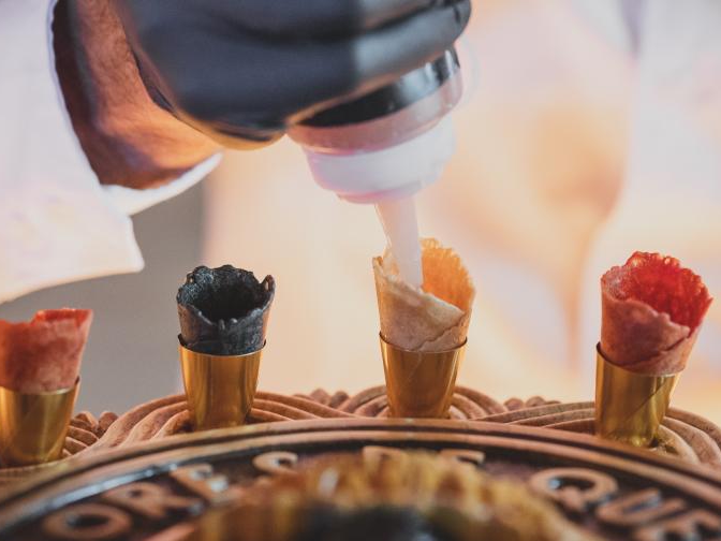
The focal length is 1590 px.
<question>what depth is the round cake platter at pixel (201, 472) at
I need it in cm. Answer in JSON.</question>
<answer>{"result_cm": 40.6}</answer>
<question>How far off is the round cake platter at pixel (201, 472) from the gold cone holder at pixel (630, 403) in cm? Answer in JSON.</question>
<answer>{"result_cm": 12.5}</answer>
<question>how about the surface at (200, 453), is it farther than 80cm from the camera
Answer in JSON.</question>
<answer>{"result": false}</answer>
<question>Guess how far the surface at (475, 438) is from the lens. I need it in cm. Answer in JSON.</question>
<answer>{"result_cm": 42.4}</answer>
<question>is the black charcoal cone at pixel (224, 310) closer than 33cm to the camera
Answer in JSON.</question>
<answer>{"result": false}</answer>
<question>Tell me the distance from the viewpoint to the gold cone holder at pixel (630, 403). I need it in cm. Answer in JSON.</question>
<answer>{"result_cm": 45.0}</answer>
